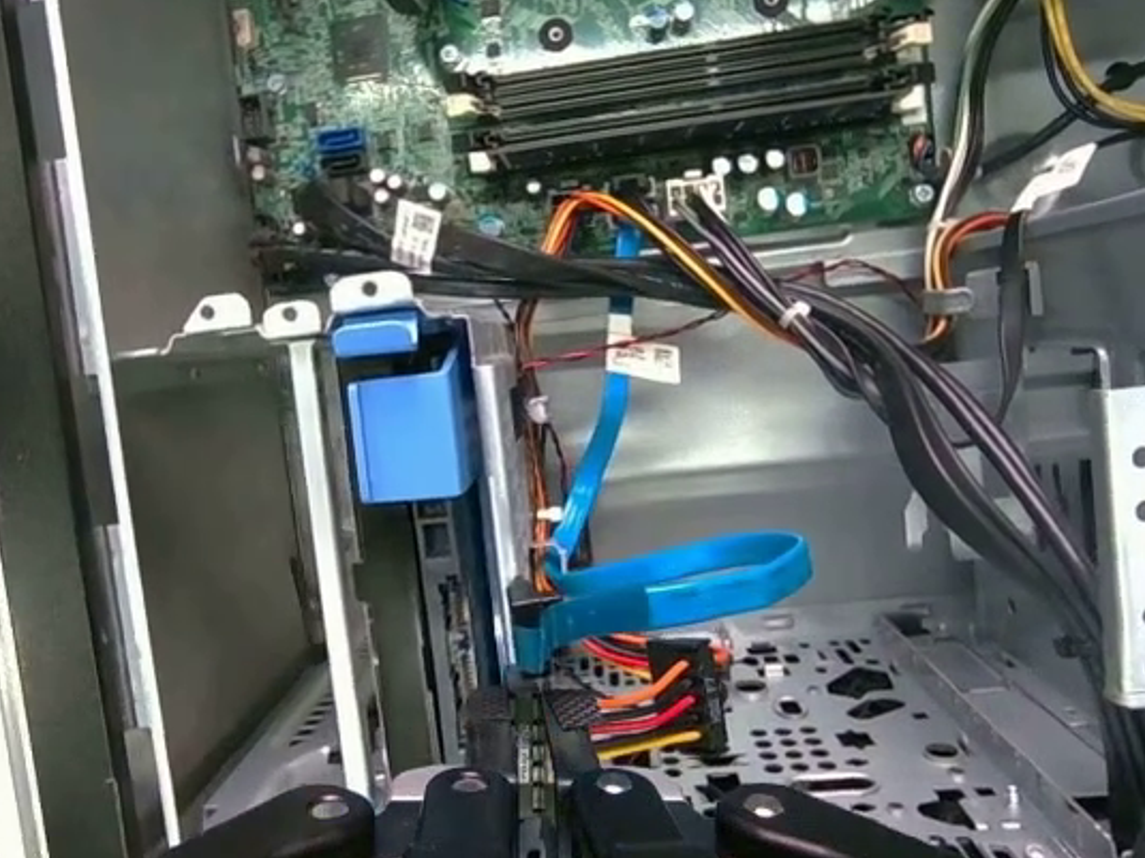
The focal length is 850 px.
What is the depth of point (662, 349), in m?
0.269
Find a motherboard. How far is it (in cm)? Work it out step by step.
Position in the image: (469, 48)
Endpoints: (236, 60), (927, 60)
Span in the image = 927 - 236 = 691 px
Physical span ≈ 24.4 cm
Distance from the camera = focal length × physical span / span in the image = 850 × 24.4 / 691 = 30.0 cm
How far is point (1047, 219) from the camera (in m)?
0.219
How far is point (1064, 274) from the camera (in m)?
0.220
